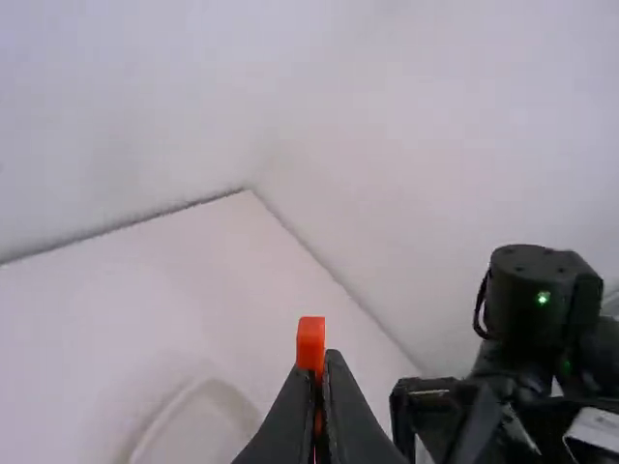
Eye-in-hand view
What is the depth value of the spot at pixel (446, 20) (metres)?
0.797m
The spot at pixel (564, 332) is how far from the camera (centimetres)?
27.8cm
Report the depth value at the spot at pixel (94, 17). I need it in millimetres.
339mm
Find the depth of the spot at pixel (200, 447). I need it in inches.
19.1in
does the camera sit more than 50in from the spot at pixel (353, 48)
no
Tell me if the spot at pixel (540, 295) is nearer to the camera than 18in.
yes
